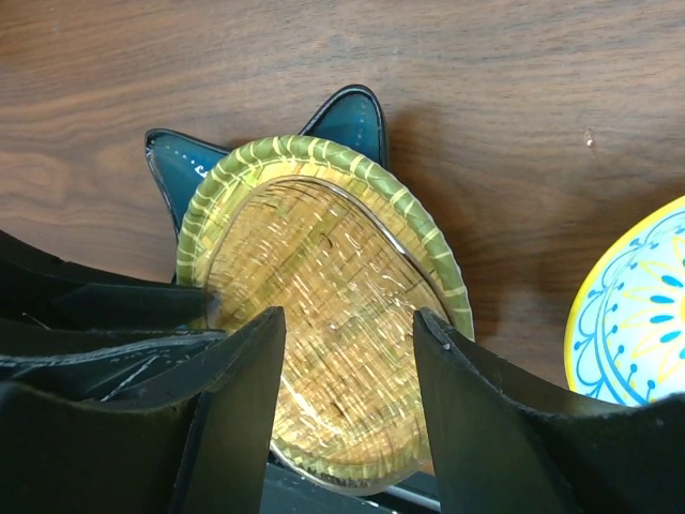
Input: camera to pixel (501, 182) distance pls
[inches]
Output: It's roughly 7.9 inches from the lens.
Input: What's the depth of pixel (282, 144) in this frame? [inches]
Output: Somewhere near 7.4 inches.
Input: what depth is pixel (477, 33) at
[inches]
Output: Roughly 7.3 inches from the viewpoint.
Input: What depth does the camera see pixel (115, 311) at? [inches]
Output: Close to 8.0 inches.
Input: What's the z-distance of pixel (214, 470) from the camera? [inches]
Output: It's roughly 2.9 inches from the lens.
Input: What's the camera depth reading for pixel (606, 147)? [inches]
Output: Roughly 7.0 inches from the viewpoint.
Input: what is distance of pixel (661, 251) to the camera
[inches]
Output: 6.5 inches.
Input: Taking depth into account, what's the distance between pixel (282, 144) and pixel (661, 251)? [inches]
Output: roughly 6.4 inches
